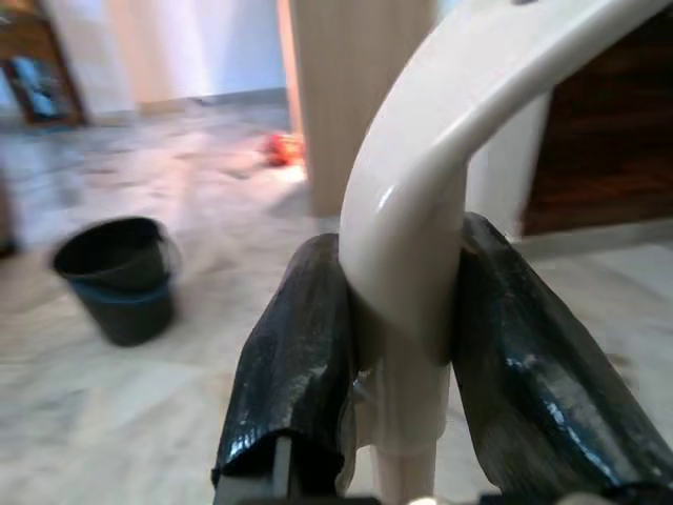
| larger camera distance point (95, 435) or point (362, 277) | point (95, 435) |
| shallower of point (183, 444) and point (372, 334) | point (372, 334) |
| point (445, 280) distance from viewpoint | 6.9 centimetres |
